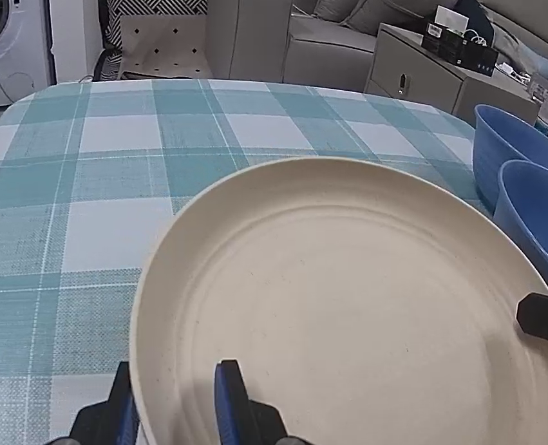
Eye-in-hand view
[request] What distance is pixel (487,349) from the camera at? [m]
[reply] 0.170 m
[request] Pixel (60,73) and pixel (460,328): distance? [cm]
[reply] 160.5 cm
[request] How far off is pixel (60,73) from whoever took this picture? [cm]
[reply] 132.6 cm
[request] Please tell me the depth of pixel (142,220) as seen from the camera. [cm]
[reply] 26.8 cm
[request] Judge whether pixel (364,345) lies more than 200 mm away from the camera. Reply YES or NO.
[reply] NO
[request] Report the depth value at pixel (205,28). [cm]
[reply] 184.1 cm
